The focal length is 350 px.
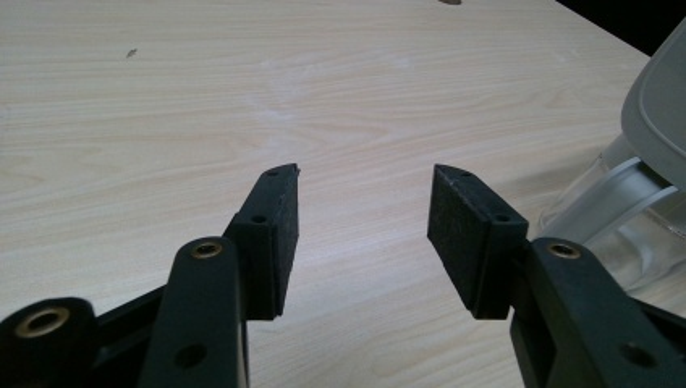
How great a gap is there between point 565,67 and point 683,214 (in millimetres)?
354

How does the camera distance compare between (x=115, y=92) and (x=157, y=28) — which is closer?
(x=115, y=92)

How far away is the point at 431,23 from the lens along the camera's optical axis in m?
0.465

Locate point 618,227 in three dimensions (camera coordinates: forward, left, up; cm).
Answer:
(17.6, -14.0, -1.7)

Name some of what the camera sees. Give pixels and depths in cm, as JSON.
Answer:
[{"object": "jar", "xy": [631, 210], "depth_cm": 16.8}]

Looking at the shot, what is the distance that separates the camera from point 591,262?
69 mm

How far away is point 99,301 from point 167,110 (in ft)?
0.501

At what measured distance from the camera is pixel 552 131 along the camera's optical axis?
0.345 m

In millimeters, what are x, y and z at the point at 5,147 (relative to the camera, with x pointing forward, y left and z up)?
(222, 214, 30)

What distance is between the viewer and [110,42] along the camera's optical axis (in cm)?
31.3

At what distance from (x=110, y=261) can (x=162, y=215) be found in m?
0.036

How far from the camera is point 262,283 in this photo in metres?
0.083

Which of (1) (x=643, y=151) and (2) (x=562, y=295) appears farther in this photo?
(1) (x=643, y=151)

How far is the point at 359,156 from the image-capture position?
0.896 feet

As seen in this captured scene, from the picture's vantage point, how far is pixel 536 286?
2.76 inches

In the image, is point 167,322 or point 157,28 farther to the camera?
point 157,28

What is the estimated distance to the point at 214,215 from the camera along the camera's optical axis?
215 millimetres

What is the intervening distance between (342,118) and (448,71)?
6.37 inches
